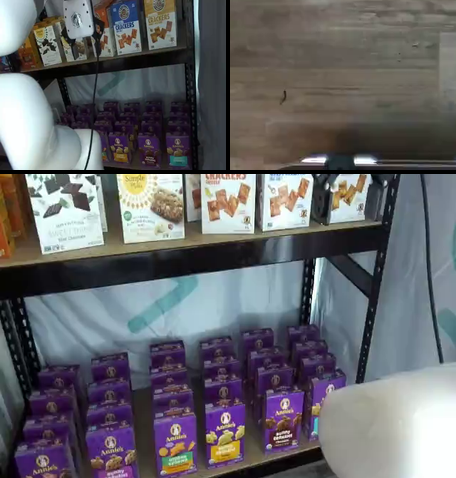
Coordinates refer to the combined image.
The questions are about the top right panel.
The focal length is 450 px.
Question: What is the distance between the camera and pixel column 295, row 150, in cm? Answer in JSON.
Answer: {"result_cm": 101}

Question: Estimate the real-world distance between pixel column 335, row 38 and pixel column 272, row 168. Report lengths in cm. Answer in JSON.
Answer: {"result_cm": 32}

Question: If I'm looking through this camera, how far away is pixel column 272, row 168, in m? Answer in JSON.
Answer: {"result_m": 1.02}

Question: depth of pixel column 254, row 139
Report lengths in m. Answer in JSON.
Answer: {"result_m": 1.03}

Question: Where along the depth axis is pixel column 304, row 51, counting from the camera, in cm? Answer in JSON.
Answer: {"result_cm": 102}

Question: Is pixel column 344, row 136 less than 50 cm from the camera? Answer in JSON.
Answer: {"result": false}

